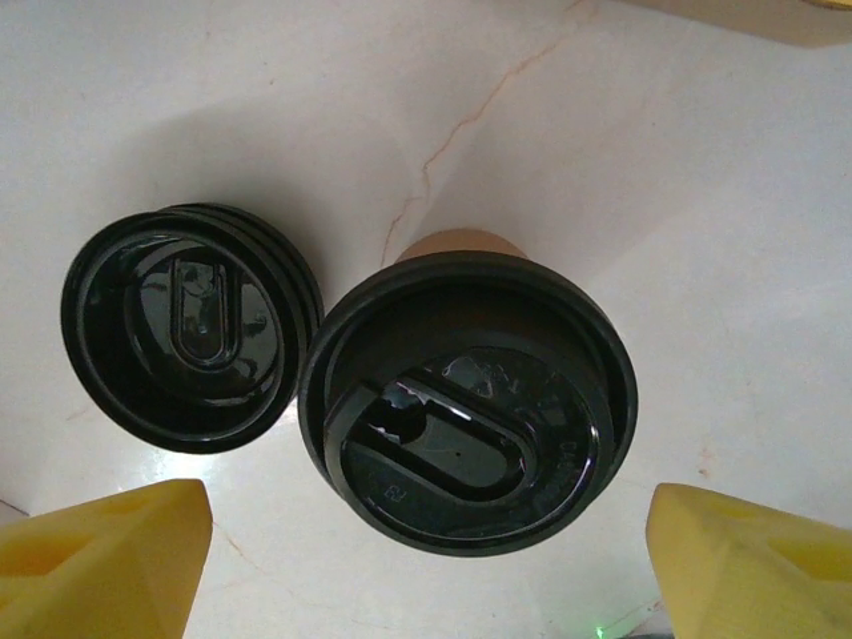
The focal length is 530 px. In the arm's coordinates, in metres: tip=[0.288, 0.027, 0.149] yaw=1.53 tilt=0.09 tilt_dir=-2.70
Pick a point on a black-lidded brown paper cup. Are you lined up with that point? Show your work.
Black-lidded brown paper cup: at (466, 400)
Going straight down, the gripper lands at: (435, 418)
Offset right in the picture ≈ 0.007 m
Offset up in the picture ≈ 0.005 m
Picture right, in the arm's axes = (cos(yaw), sin(yaw)) = (cos(1.53), sin(1.53)) = (0.041, 0.999)
Picture up, in the arm's axes = (-sin(yaw), cos(yaw)) = (-0.999, 0.041)
Move = offset right × picture right + offset up × picture up = 0.007 × (0.041, 0.999) + 0.005 × (-0.999, 0.041) = (-0.005, 0.007) m
New position = tip + move = (0.288, 0.027) + (-0.005, 0.007) = (0.283, 0.034) m
Length of the move = √((-0.005)² + 0.007²) = 0.009 m
Lined up (within 0.02 m)? 0.009 < 0.02, so yes
